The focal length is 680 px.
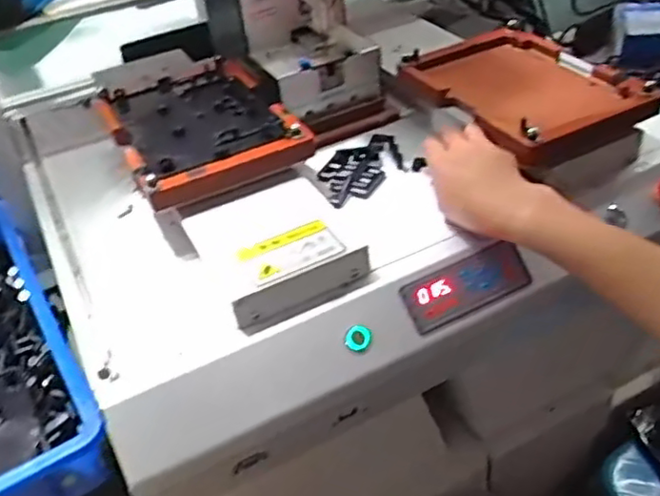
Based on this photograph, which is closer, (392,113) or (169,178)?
(169,178)

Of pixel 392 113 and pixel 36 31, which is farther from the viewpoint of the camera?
pixel 36 31

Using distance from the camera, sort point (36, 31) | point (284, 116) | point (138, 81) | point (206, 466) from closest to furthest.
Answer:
point (206, 466) → point (284, 116) → point (138, 81) → point (36, 31)

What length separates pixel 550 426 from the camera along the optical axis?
0.848 meters

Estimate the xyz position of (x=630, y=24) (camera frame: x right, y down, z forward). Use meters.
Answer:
(0.452, -0.335, 1.015)

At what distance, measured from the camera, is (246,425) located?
0.500 metres

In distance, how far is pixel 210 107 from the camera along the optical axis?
0.678 metres

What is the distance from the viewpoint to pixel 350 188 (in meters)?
0.648

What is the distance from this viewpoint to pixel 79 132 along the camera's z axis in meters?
0.816

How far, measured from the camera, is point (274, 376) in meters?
0.508

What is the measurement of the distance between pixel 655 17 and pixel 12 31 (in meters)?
1.288

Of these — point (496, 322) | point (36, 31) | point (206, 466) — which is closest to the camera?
point (206, 466)

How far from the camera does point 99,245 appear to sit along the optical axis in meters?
0.628

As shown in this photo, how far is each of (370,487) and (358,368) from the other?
32.9 centimetres

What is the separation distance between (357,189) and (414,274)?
0.127 meters

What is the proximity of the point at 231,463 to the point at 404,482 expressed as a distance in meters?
0.349

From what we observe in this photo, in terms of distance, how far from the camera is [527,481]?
0.872m

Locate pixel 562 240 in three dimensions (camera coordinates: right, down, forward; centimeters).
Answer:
(18.0, -0.6, 52.5)

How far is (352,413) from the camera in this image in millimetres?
568

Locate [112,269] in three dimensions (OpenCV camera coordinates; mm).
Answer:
(-192, 19, 599)

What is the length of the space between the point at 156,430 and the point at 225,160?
0.239 m

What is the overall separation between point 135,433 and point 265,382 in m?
0.098

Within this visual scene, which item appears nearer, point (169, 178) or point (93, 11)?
point (169, 178)
